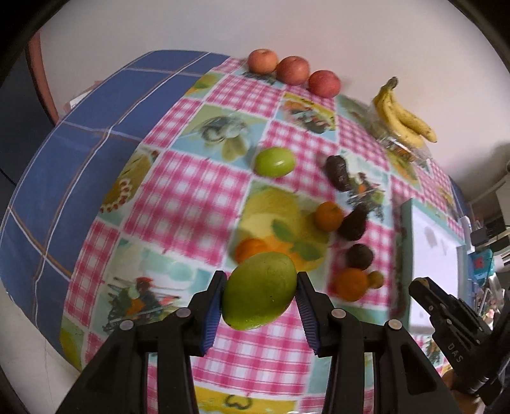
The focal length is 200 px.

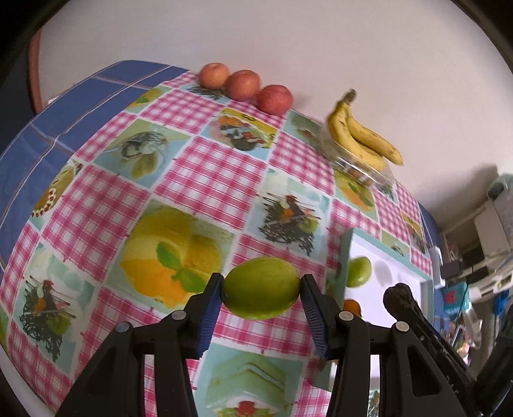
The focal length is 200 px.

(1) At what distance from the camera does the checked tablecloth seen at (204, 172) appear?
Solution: 25.0 centimeters
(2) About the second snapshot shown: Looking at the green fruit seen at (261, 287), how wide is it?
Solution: 4.2 centimeters
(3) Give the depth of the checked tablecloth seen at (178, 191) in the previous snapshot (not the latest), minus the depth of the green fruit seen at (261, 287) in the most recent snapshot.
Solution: 11.8 centimeters
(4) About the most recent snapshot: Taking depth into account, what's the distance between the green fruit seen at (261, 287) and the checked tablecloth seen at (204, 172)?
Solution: 20.0 centimeters
